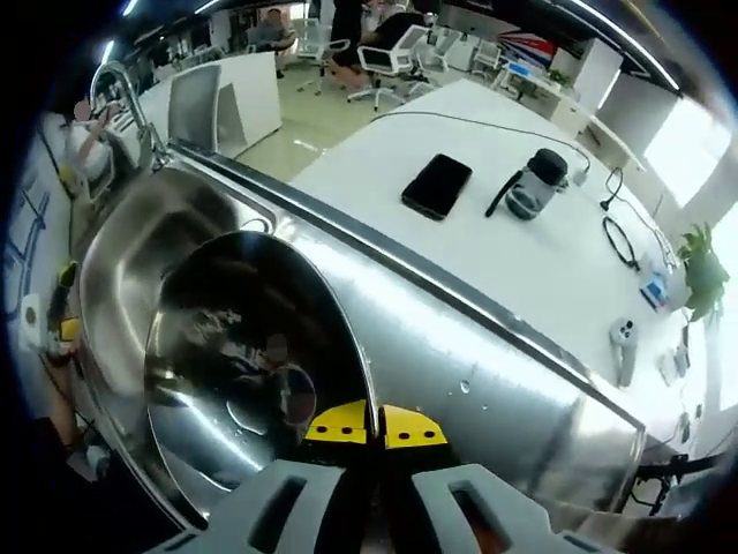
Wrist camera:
- depth of the point at (x=414, y=178) (m): 0.379
- depth of the point at (x=368, y=113) (m): 1.913
- depth of the point at (x=352, y=255) (m): 0.253
- depth of the point at (x=202, y=315) (m): 0.153
- depth of the point at (x=264, y=158) (m): 1.517
- depth of the point at (x=388, y=356) (m): 0.211
- measured distance the point at (x=264, y=158) to the point at (x=559, y=239) (m): 1.885
